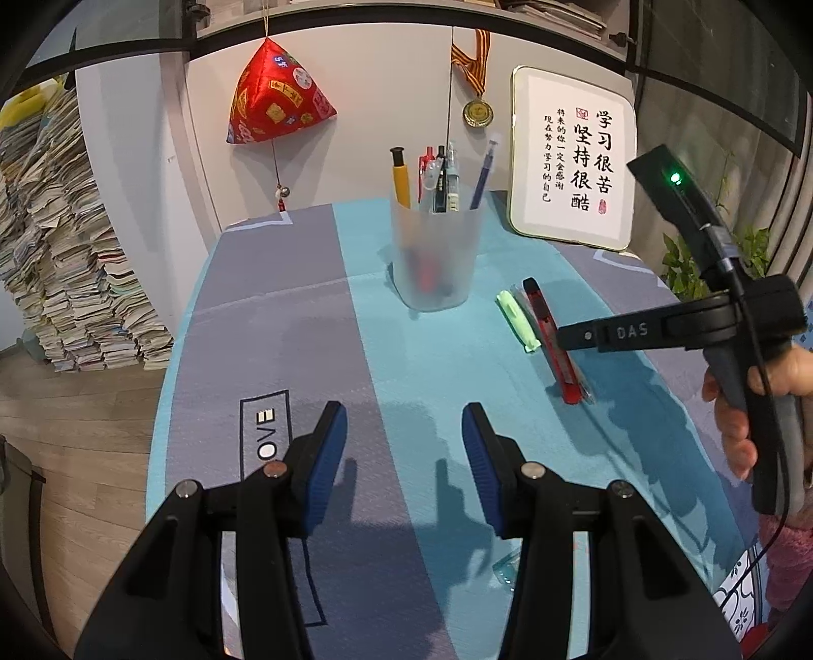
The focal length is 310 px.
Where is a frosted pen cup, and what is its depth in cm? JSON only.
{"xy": [433, 246], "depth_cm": 22.3}
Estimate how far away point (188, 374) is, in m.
0.215
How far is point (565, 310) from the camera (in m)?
0.278
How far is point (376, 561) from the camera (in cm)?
13.7
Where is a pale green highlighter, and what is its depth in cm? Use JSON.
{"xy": [509, 305], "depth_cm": 26.3}
